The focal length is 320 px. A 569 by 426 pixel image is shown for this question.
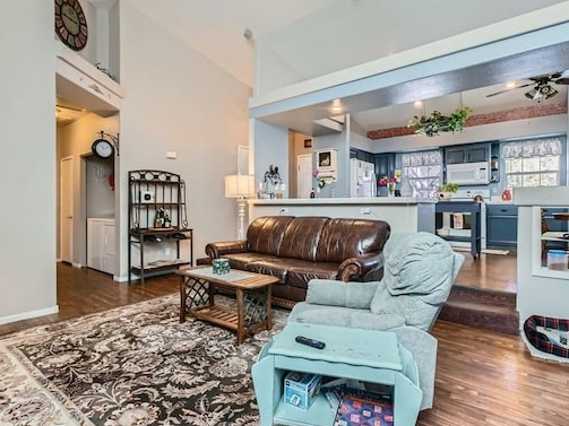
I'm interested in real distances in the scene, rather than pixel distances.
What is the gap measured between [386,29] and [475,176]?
12.9 feet

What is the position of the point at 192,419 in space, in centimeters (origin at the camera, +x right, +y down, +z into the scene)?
(-47, 108, 174)

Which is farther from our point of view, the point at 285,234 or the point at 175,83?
the point at 175,83

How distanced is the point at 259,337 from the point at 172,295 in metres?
1.83

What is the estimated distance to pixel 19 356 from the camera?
250 centimetres

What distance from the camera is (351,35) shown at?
16.6ft

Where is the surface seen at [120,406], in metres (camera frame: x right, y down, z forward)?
(-0.91, 1.08, 1.87)

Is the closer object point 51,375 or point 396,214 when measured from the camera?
point 51,375

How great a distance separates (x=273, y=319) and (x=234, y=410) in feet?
4.79

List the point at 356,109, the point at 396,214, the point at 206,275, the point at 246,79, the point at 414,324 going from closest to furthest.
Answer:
the point at 414,324, the point at 206,275, the point at 396,214, the point at 356,109, the point at 246,79

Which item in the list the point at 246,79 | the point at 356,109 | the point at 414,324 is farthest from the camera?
the point at 246,79

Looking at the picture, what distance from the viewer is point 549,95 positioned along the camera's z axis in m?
3.97

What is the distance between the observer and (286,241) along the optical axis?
4168 mm

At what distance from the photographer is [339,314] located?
6.25 ft

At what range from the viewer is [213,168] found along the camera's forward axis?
244 inches

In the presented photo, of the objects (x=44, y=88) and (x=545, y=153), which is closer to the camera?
(x=44, y=88)

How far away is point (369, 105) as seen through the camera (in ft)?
14.5

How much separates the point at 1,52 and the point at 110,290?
2898 millimetres

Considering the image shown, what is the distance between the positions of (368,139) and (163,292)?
6.05 meters

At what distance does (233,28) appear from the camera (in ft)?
17.2

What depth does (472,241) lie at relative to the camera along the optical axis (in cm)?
529

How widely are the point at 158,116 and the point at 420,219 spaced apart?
4.58m

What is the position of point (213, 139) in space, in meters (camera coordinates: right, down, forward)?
(-1.35, -1.42, 6.20)
